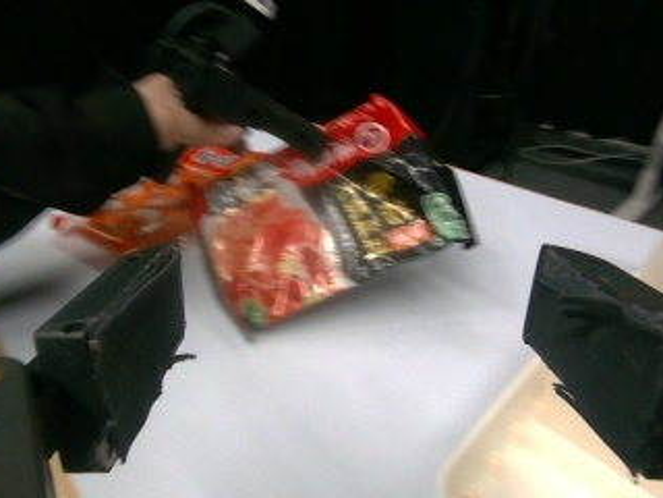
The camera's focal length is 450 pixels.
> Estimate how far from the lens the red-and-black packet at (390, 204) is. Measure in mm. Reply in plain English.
Looking through the camera, the red-and-black packet at (390, 204) is about 351 millimetres away.
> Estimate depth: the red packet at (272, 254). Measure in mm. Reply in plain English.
The camera is separated from the red packet at (272, 254) by 363 millimetres.
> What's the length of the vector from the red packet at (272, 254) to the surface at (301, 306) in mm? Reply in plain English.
The direct distance between the red packet at (272, 254) and the surface at (301, 306) works out to 49 millimetres.
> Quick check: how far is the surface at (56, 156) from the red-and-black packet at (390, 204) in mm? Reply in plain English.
distance from the surface at (56, 156) to the red-and-black packet at (390, 204) is roughly 242 millimetres
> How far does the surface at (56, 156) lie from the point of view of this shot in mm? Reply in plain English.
From the lens, the surface at (56, 156) is about 299 millimetres away.
